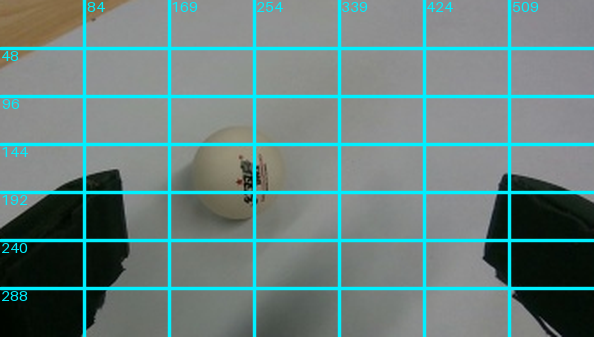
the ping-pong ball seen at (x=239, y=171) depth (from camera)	14.5 cm
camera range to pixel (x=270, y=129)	20.0 cm
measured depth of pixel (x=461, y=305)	16.3 cm
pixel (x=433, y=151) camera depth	20.2 cm
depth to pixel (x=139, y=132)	19.2 cm
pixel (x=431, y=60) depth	23.5 cm
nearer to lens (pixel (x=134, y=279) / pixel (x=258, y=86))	pixel (x=134, y=279)
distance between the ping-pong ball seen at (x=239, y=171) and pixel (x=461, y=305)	11.1 cm
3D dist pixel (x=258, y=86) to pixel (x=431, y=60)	10.9 cm
